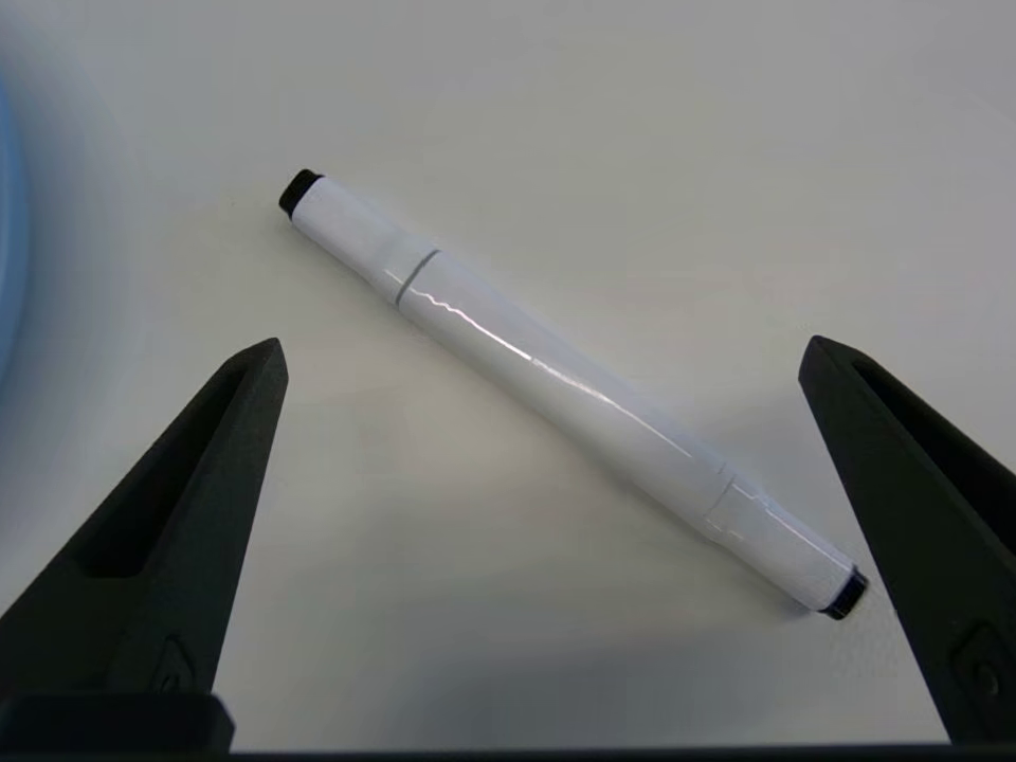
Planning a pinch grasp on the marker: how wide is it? About 0.016 meters
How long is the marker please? About 0.151 meters
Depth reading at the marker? About 0.147 meters
